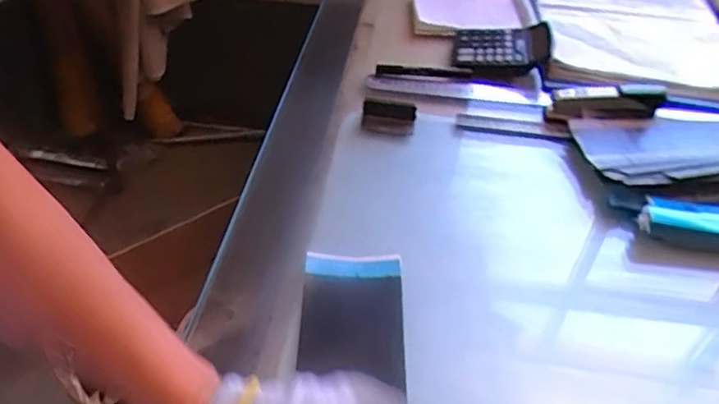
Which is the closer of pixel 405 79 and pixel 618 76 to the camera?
pixel 405 79

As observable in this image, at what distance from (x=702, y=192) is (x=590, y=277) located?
0.613 feet

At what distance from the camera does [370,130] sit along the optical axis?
0.825 metres

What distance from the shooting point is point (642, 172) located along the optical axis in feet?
2.466

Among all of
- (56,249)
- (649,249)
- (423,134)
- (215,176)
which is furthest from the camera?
(215,176)

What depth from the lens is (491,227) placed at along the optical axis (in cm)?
69.2

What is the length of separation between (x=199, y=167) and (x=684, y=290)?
144.3 centimetres

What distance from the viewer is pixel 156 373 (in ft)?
1.310

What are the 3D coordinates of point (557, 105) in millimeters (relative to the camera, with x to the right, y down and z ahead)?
(286, -139, 879)

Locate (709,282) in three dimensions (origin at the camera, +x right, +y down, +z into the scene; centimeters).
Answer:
(39.8, 9.2, 69.2)

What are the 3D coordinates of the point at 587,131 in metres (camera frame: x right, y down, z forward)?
(0.313, -0.096, 0.836)

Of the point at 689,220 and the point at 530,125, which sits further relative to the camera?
the point at 530,125

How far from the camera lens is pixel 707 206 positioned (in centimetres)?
73.7

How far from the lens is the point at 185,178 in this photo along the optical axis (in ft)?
6.080

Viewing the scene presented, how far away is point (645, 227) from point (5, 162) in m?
0.651

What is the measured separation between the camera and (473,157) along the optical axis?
2.499ft

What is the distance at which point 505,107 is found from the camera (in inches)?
34.55

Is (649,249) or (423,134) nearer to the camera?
(649,249)

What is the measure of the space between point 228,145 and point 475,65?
1035mm

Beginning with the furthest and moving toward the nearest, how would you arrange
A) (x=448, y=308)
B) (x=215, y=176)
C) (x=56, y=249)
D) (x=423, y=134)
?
(x=215, y=176) → (x=423, y=134) → (x=448, y=308) → (x=56, y=249)

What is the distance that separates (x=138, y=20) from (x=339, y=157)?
1.237 m

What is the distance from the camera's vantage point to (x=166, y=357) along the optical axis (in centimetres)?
40.5

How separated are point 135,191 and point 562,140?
57.67 inches
